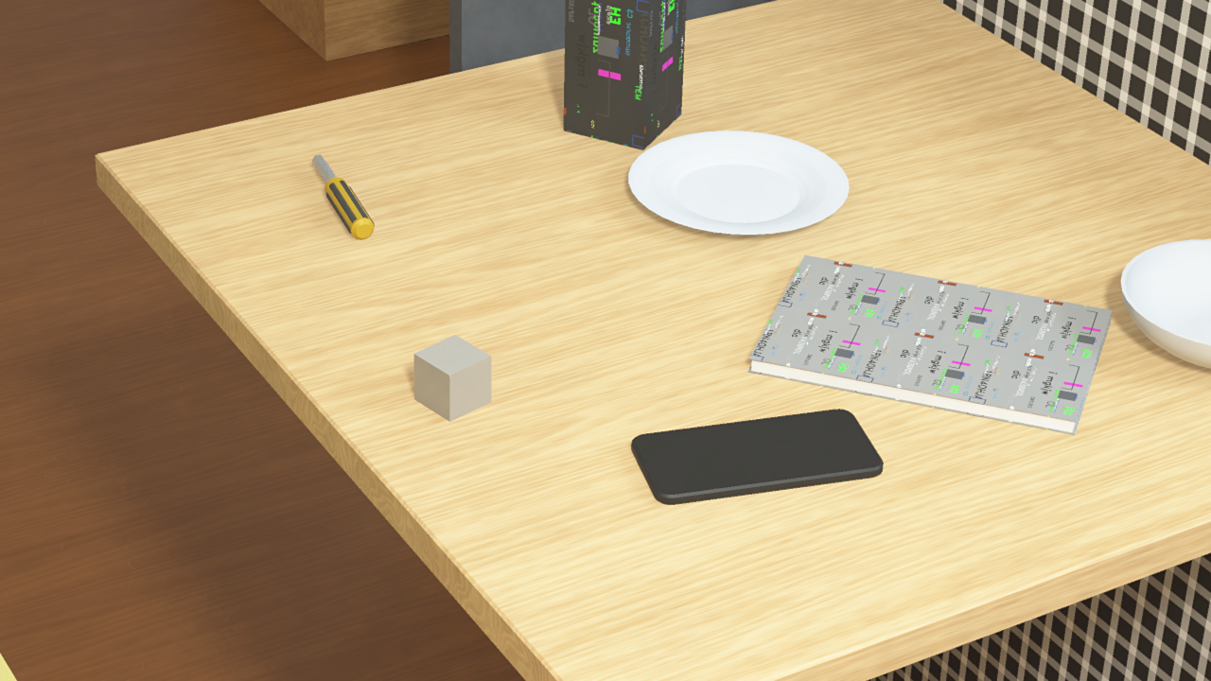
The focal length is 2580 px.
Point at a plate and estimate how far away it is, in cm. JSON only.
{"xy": [738, 183], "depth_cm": 197.8}
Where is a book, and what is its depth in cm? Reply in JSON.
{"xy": [935, 343], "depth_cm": 177.0}
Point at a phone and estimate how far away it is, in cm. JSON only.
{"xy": [755, 456], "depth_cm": 165.2}
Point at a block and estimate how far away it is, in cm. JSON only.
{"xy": [452, 377], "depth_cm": 167.7}
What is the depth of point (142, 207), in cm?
193.4
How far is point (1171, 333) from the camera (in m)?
1.734
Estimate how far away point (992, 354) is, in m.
1.760
